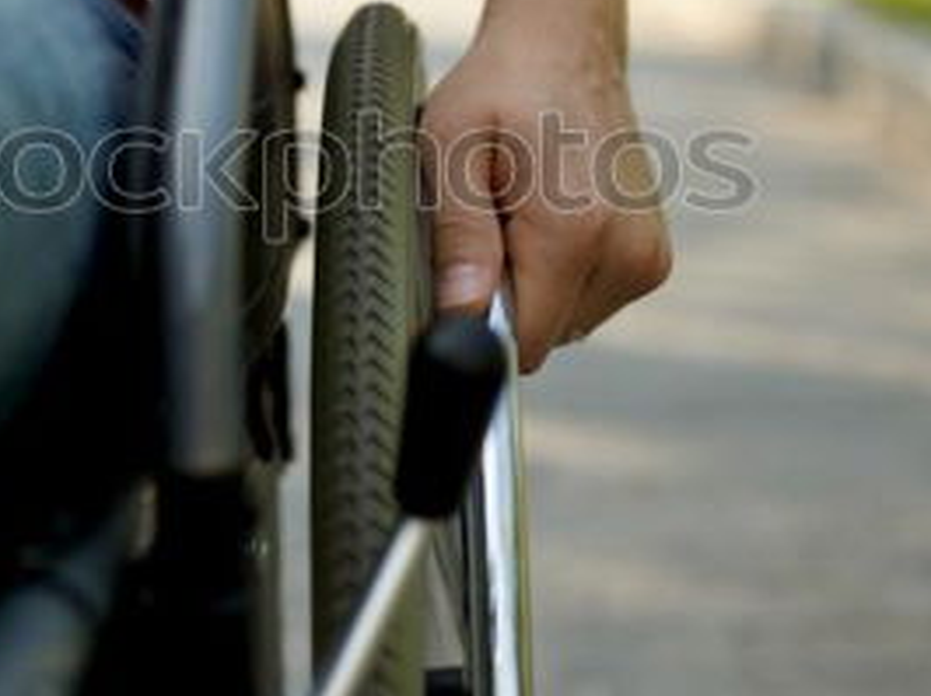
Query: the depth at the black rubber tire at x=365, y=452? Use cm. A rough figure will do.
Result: 151 centimetres
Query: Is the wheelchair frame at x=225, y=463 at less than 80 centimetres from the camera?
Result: Nope
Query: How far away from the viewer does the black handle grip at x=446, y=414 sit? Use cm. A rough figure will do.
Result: 140 centimetres
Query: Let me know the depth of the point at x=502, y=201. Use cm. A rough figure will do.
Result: 169 centimetres
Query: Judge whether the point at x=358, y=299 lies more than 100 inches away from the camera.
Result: Nope
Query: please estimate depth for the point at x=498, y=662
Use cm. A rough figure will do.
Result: 157 centimetres
